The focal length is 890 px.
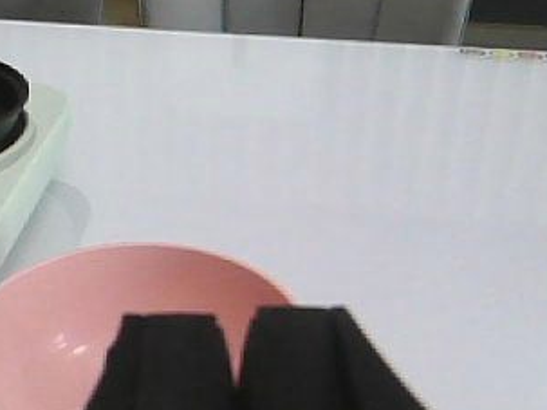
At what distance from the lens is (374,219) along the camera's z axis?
1.861 feet

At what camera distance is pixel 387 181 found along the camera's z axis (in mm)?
619

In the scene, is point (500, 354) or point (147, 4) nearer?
point (500, 354)

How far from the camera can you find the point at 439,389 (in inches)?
16.70

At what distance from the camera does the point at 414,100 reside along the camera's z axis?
0.763m

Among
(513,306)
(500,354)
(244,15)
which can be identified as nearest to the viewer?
(500,354)

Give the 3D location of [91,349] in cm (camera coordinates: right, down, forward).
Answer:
(-7.9, 6.2, 38.6)

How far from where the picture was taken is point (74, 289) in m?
0.384

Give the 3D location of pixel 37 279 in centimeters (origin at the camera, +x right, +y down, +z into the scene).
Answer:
(-9.9, 3.1, 37.2)

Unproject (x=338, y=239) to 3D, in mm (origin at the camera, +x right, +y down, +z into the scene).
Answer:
(39, 20, 543)

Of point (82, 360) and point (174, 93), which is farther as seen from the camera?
point (174, 93)

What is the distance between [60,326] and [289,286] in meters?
0.151

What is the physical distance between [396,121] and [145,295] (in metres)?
0.370

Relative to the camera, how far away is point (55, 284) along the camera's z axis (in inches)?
14.90

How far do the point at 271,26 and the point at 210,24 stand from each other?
9.9cm

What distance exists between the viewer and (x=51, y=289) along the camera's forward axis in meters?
0.377

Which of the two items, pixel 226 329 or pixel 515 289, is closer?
pixel 226 329

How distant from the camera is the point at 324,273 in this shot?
0.506m

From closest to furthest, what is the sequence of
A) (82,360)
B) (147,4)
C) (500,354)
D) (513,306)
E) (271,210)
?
(82,360), (500,354), (513,306), (271,210), (147,4)

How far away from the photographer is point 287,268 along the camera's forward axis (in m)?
0.509

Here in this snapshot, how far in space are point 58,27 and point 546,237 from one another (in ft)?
1.765

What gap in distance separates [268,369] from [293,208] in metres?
0.470

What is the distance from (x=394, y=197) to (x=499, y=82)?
275mm
